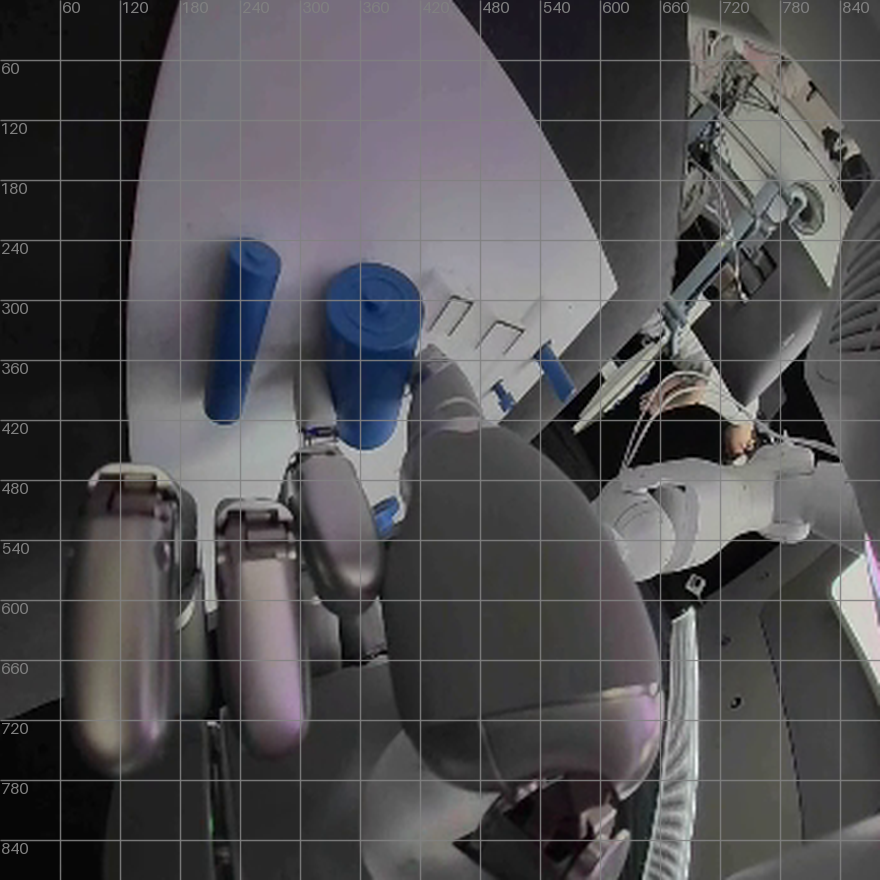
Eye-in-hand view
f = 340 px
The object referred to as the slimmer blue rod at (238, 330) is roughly 5 cm long.
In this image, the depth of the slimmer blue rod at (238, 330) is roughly 8 cm.
